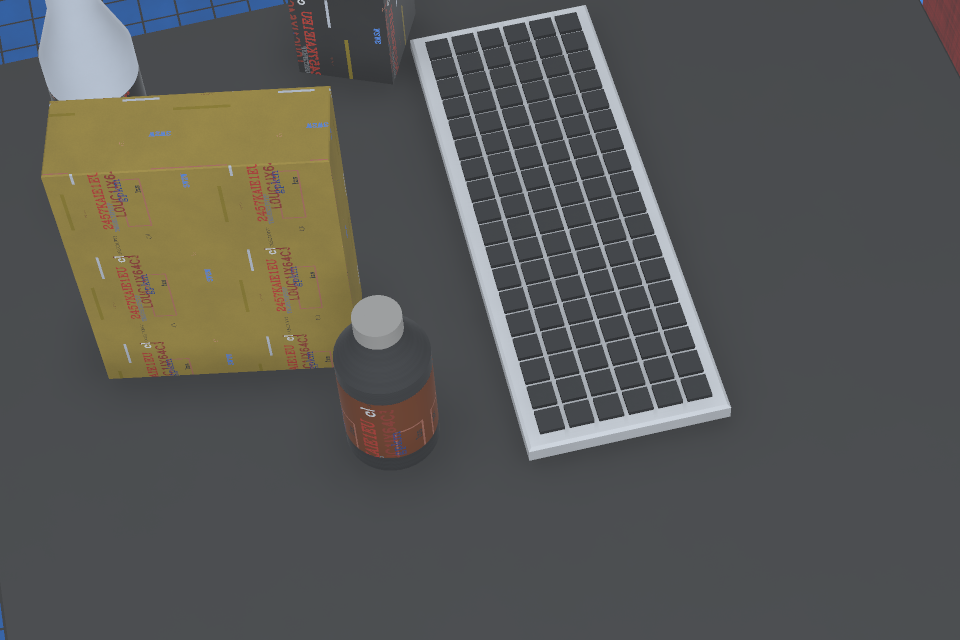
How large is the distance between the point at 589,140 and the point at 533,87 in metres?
0.06

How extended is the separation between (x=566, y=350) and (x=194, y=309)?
236 millimetres

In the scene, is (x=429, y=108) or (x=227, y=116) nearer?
(x=227, y=116)

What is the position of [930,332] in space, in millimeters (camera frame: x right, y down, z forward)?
(290, 8, 1348)

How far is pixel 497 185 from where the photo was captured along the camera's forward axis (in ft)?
4.63

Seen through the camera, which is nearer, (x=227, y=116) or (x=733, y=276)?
(x=227, y=116)

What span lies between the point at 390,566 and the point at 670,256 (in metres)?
0.28

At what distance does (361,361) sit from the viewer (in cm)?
123.0

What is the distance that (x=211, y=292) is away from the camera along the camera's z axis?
1281mm

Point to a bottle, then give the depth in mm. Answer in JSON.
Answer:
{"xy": [386, 386], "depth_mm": 1233}

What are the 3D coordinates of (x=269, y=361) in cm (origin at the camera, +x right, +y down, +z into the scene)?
(-13.5, 2.7, 134.4)

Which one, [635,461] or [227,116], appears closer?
[227,116]

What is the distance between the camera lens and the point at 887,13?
4.955 ft

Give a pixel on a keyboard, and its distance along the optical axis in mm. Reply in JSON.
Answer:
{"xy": [565, 235], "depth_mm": 1385}

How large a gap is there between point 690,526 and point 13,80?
601mm

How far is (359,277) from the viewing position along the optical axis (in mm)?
1369

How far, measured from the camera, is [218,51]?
151.8 centimetres

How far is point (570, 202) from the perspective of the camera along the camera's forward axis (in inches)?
55.15

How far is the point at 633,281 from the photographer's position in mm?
1361
